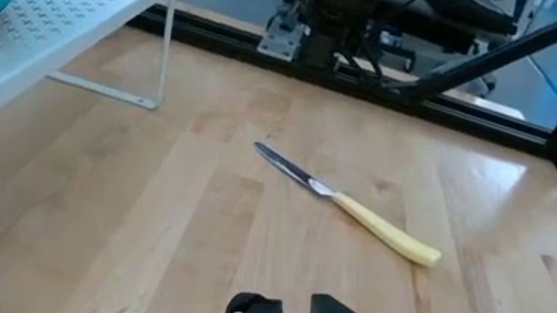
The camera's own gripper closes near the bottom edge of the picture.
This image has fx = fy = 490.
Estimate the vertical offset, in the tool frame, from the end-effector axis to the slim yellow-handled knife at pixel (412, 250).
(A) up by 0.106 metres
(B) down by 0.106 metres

B

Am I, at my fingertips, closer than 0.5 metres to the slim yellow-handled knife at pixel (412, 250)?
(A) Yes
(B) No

A

